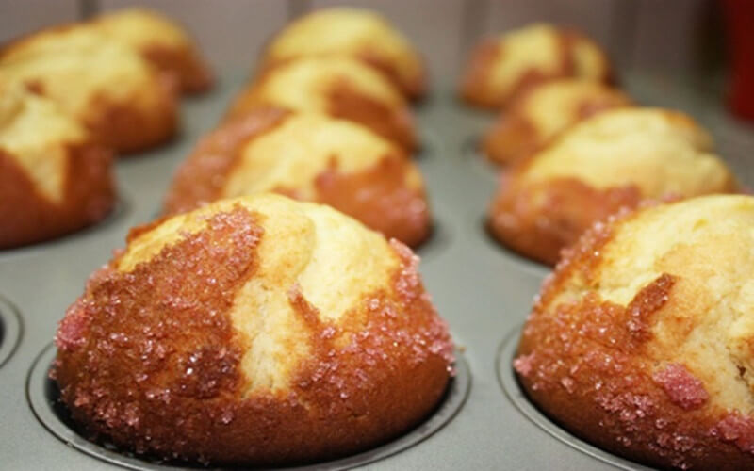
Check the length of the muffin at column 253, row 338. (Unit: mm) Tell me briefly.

The estimate for the length of the muffin at column 253, row 338 is 70 mm.

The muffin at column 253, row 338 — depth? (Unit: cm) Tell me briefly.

The z-distance from the camera to the muffin at column 253, row 338 is 27.0 cm.

